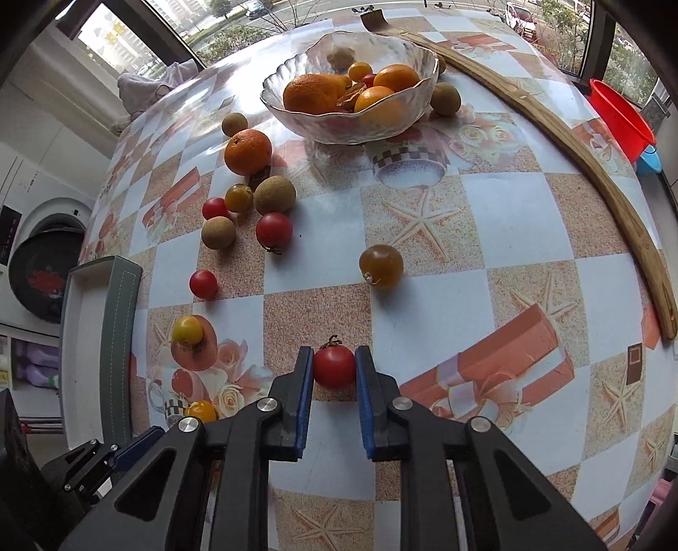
Could you tell me the width of the red tomato seen at (334, 367)? Use a full sentence. Answer: Side to side, the width of the red tomato seen at (334, 367) is about 2.2 cm.
Grasp planning: width of the brownish tomato seen at (381, 265)? Use a full sentence. Answer: The true width of the brownish tomato seen at (381, 265) is 2.1 cm.
What's the distance from my viewpoint to the table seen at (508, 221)? Use a full sentence. Answer: Relative to the camera, the table sits at a depth of 12.4 cm.
Let me know the depth of the red tomato seen at (334, 367). Use a full sentence. Answer: The red tomato seen at (334, 367) appears at a camera distance of 11.0 cm.
